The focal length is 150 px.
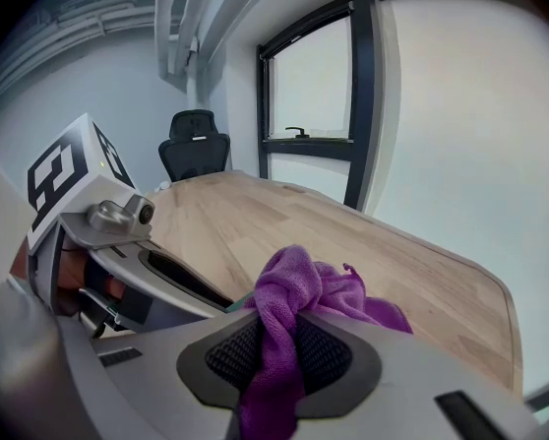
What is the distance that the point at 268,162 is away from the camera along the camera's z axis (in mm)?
1279

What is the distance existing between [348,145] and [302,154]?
0.341 m

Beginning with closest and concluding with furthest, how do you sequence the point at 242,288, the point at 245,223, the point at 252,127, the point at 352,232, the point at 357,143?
the point at 242,288
the point at 352,232
the point at 245,223
the point at 357,143
the point at 252,127

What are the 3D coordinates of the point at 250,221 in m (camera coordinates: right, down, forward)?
(-0.054, 0.004, 0.330)

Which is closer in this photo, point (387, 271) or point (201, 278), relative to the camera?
point (201, 278)

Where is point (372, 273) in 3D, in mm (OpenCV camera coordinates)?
(140, 74, 178)

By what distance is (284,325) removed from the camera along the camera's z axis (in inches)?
3.33

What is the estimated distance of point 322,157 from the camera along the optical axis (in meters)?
0.779

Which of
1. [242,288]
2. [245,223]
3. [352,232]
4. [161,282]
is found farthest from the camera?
[245,223]

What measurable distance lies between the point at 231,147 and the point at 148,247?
1188 mm

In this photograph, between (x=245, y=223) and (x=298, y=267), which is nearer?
(x=298, y=267)

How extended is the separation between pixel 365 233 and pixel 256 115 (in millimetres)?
1245

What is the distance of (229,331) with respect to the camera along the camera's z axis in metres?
0.064

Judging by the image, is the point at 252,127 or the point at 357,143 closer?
the point at 357,143

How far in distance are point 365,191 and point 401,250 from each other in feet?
1.680

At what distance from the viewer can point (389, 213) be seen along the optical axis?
0.607m

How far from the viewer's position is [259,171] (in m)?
1.317

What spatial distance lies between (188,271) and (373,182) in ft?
2.625

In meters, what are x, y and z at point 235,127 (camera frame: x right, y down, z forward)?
(-0.304, -0.714, 1.062)

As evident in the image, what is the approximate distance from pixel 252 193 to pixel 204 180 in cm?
44.4

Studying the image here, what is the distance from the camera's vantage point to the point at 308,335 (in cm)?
7.5

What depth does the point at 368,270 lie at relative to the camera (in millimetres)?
184

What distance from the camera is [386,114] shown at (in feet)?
1.591
